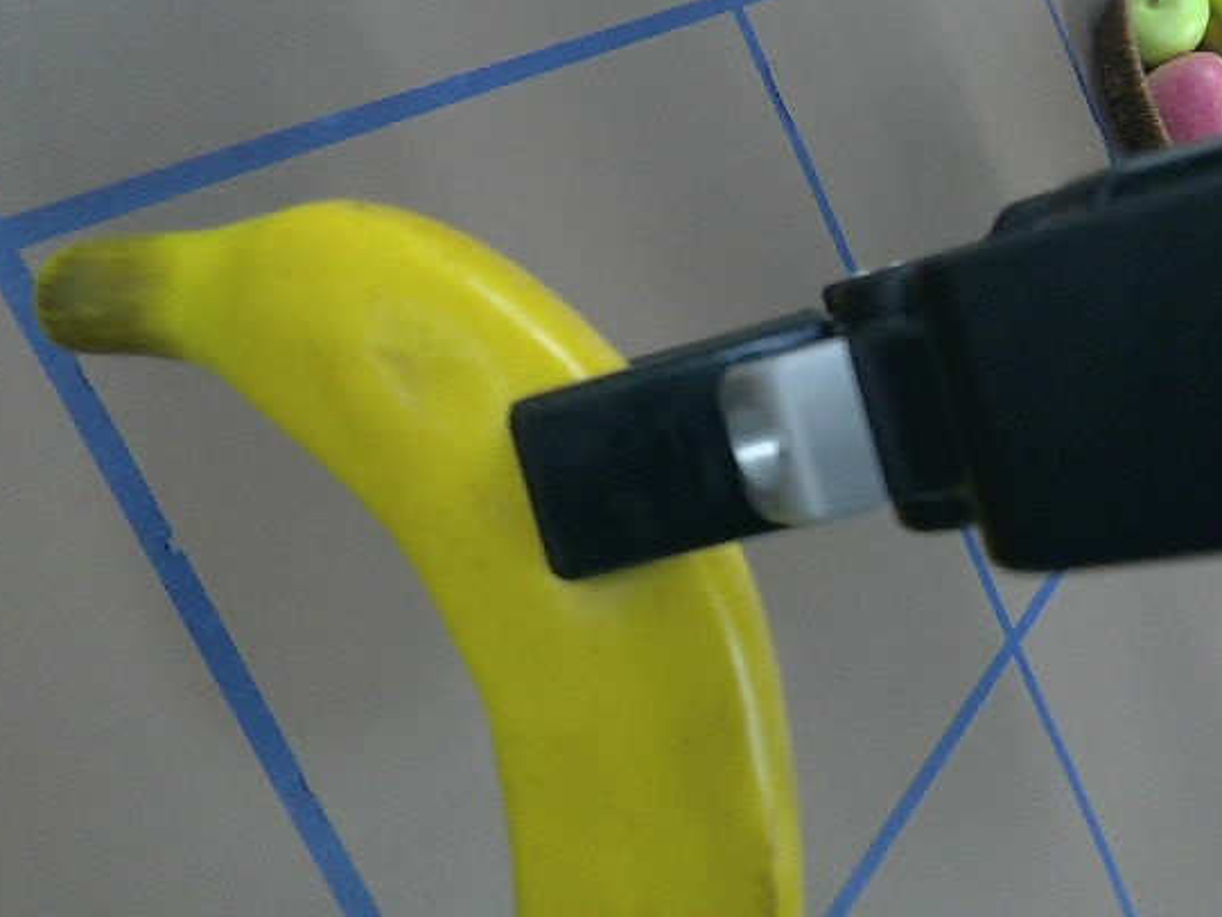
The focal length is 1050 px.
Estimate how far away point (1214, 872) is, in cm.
71.9
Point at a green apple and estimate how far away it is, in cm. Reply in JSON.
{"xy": [1171, 1], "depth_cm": 83.8}
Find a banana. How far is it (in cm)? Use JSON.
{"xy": [387, 339], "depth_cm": 13.1}
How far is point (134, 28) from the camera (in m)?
0.342
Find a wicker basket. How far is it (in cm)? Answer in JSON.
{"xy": [1126, 80], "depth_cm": 83.7}
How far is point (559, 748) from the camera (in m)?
0.128
